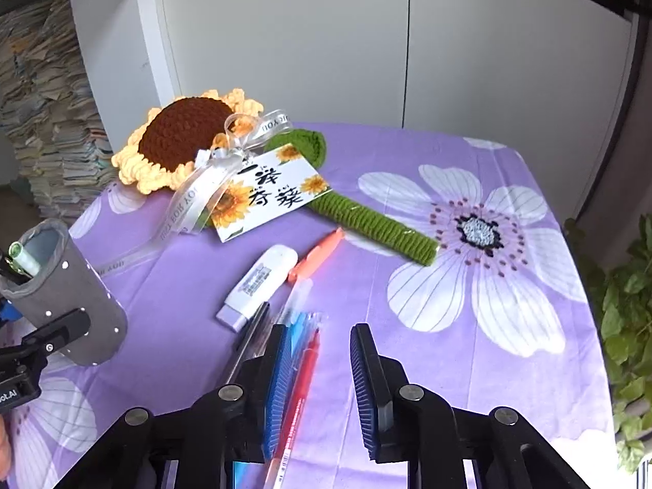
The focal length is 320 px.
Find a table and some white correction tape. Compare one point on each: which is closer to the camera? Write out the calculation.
Table: at (504, 362), depth ≈ 18.7 cm
White correction tape: at (257, 285), depth ≈ 22.6 cm
Comparison: 18.7 < 22.6
Closer: table
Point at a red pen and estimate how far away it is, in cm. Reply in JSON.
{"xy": [292, 408], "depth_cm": 17.3}
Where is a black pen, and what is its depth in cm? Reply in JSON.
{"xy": [246, 337], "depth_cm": 20.6}
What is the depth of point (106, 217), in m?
0.33
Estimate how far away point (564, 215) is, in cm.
68.1
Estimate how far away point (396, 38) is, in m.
0.49
